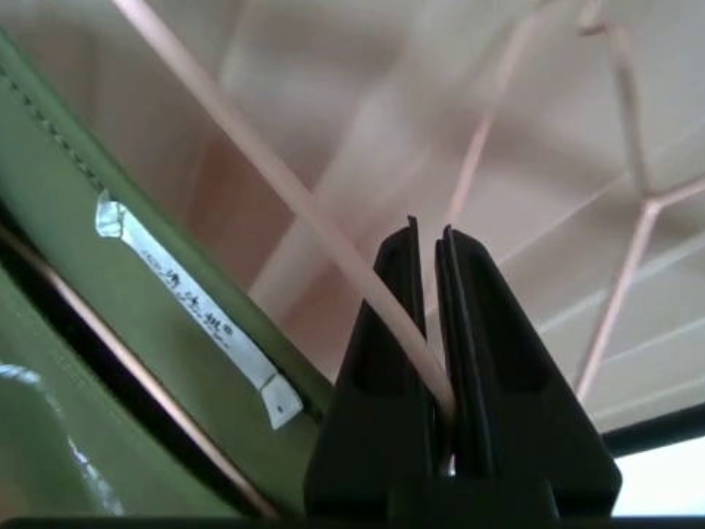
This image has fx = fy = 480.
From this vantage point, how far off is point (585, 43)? Approximately 34.3 centimeters.
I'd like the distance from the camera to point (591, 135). Roughly 41.7 centimeters.
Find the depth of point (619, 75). 36.3 centimeters from the camera.
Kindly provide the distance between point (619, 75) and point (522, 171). roughly 12.2 centimeters
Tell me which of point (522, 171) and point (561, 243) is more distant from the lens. Point (561, 243), by depth.
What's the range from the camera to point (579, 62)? The depth is 35.6 centimeters.
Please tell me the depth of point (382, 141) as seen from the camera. 44.1 centimeters.
